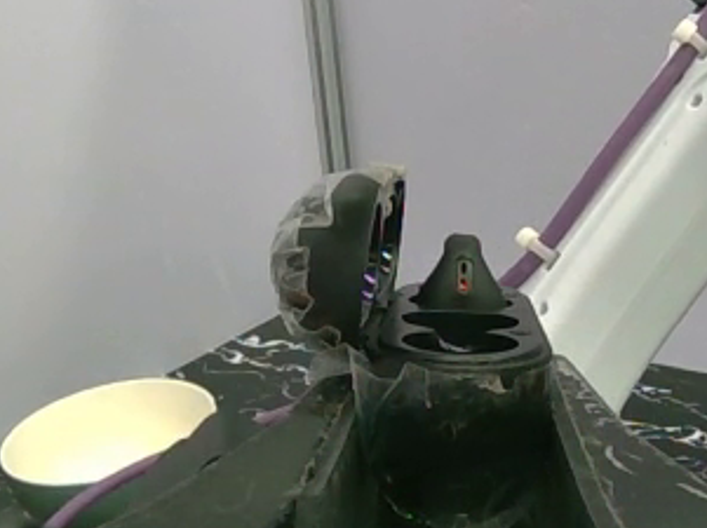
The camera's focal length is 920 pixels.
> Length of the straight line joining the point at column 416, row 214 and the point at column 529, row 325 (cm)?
93.4 cm
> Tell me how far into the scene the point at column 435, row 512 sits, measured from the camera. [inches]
Somewhere near 4.9 in.
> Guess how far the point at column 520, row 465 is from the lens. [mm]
I'd estimate 121 mm.
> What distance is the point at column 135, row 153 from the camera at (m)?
That's 0.900 m.
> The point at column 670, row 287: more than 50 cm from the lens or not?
No.
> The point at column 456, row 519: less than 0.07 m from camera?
No.
